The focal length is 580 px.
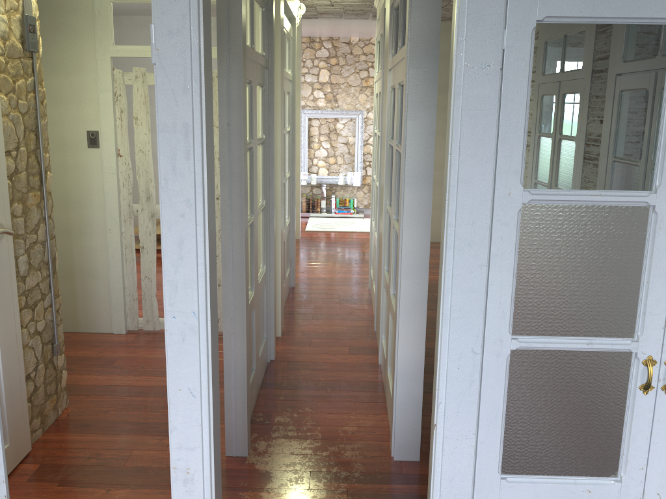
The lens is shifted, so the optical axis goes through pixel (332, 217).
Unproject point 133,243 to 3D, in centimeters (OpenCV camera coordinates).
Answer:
(-159, 21, 459)

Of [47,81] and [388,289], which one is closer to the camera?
[388,289]

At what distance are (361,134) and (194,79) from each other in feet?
27.5

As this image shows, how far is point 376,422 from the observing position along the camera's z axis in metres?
3.42

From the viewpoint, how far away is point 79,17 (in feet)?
13.9

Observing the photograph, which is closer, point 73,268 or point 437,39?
point 437,39

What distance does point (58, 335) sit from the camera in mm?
3407

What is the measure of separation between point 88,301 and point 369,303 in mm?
2483

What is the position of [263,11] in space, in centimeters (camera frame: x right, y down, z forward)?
(-44, -132, 368)

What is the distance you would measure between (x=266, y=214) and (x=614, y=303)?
8.71 feet

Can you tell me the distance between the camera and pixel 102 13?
166 inches

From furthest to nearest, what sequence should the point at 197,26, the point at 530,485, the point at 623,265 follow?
the point at 530,485, the point at 623,265, the point at 197,26

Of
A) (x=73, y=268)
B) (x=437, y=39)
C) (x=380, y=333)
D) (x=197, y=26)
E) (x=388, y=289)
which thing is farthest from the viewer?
(x=73, y=268)

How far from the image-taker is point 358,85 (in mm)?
9753

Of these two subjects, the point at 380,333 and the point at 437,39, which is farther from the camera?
the point at 380,333

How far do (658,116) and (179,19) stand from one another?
130cm

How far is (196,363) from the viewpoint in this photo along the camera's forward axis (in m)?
1.68

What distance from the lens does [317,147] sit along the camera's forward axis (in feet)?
32.6

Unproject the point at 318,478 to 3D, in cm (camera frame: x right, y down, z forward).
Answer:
(-7, 131, 289)

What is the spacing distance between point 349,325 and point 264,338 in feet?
3.61

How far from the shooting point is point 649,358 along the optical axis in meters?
1.66

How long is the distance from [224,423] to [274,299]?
1015mm

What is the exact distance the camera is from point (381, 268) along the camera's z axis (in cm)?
413
